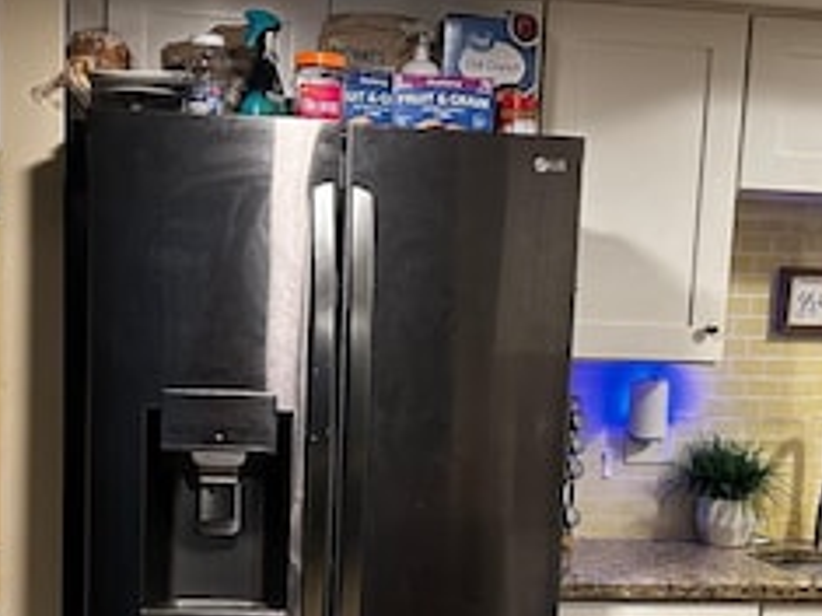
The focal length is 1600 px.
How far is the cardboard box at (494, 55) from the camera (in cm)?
340.0
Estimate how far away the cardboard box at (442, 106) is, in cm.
311.1
